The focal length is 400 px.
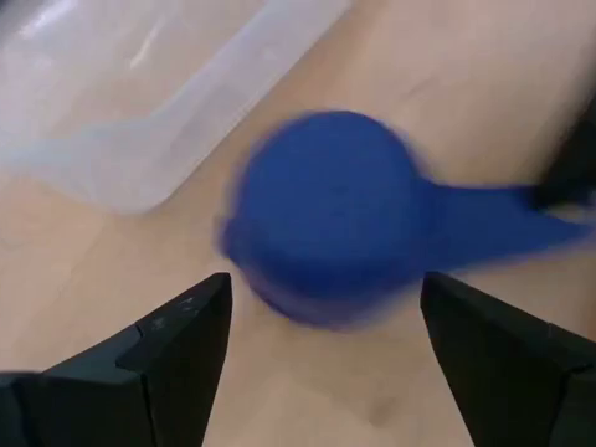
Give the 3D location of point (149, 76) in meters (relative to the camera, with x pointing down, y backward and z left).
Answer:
(-0.071, -0.192, 0.071)

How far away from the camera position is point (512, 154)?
0.186 meters

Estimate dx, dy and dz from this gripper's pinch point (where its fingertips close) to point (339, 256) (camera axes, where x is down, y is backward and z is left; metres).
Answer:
(-0.009, -0.022, -0.005)

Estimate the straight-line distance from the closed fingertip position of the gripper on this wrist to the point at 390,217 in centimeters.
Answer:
3.9

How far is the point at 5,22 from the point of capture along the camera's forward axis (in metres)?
0.192

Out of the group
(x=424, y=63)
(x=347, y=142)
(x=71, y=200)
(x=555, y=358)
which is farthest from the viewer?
(x=424, y=63)

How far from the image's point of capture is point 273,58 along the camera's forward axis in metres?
0.196

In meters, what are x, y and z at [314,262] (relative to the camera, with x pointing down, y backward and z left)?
(0.013, -0.132, -0.005)

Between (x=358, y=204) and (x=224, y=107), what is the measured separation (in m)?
0.091

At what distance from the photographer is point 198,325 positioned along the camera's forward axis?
3.05 inches

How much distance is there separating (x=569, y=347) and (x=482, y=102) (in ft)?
0.507

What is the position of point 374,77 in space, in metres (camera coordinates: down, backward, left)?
(-0.070, -0.195, -0.037)

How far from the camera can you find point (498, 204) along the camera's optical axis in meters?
0.170

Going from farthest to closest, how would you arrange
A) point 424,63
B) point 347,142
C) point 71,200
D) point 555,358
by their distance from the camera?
point 424,63
point 71,200
point 347,142
point 555,358

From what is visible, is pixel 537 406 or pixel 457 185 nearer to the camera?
pixel 537 406

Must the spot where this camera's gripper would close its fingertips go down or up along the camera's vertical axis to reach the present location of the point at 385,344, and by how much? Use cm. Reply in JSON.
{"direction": "down", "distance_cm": 2.9}

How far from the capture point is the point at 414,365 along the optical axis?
16.2 cm

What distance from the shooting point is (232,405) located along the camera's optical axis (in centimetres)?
15.7

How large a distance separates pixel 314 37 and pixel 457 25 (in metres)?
0.073

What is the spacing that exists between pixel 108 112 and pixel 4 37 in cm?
6.5

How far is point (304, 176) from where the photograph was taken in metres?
0.138

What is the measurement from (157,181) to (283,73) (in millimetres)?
79

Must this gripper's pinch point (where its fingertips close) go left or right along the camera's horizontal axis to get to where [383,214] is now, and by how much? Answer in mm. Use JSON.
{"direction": "right", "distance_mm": 19}

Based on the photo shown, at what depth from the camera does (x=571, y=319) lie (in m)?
0.167

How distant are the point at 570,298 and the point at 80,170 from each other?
0.725ft

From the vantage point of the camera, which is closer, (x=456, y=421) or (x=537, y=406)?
(x=537, y=406)

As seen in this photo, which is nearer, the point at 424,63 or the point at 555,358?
the point at 555,358
